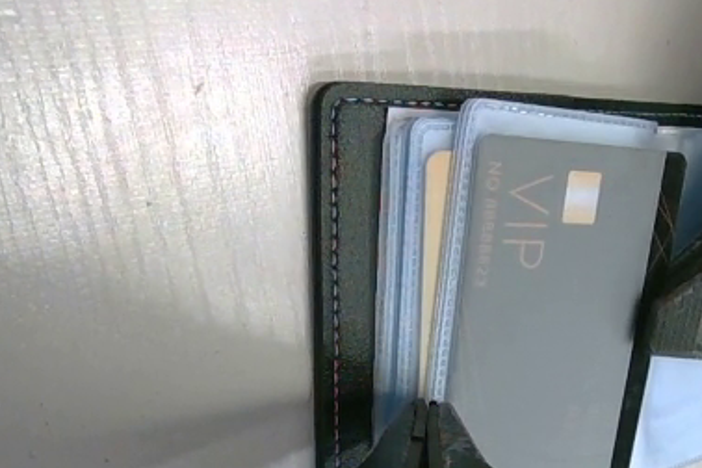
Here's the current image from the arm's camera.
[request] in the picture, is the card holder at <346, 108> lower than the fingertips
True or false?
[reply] False
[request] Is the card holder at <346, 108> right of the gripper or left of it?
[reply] Left
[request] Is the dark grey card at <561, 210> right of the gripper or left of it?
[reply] Right
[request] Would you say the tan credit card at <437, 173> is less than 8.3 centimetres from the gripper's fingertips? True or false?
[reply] True
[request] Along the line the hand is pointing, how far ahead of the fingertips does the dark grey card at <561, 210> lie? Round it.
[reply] 3 centimetres
